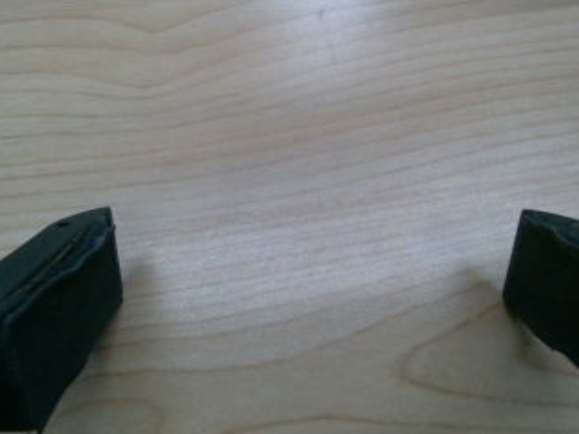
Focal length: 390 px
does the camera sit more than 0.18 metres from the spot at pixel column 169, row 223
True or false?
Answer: false
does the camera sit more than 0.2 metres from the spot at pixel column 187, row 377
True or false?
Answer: false
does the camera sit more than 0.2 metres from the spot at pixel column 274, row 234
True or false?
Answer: false
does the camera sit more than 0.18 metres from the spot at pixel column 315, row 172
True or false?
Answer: false
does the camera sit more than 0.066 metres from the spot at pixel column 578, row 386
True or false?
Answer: true
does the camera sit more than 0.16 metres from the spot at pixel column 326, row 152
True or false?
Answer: false
